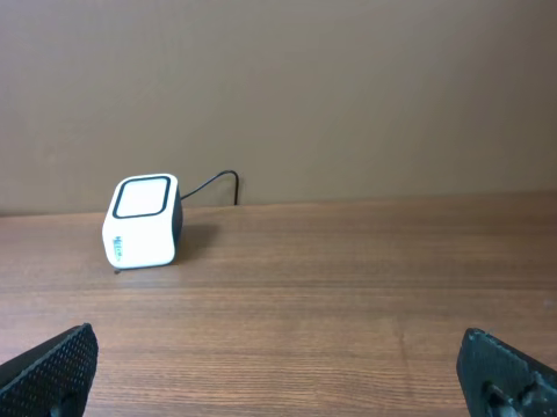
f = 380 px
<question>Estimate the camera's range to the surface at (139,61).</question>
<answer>55.8 centimetres.</answer>
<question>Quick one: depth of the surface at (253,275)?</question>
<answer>45.4 centimetres.</answer>
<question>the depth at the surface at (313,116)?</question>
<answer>57.1 centimetres.</answer>
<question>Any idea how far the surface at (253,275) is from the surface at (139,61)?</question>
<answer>36.3 centimetres.</answer>
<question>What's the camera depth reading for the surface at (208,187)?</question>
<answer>63.7 centimetres.</answer>
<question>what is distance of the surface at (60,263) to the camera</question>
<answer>51.6 centimetres.</answer>
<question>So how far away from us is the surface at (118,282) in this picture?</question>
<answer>46.6 centimetres.</answer>
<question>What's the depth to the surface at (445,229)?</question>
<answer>51.0 centimetres.</answer>
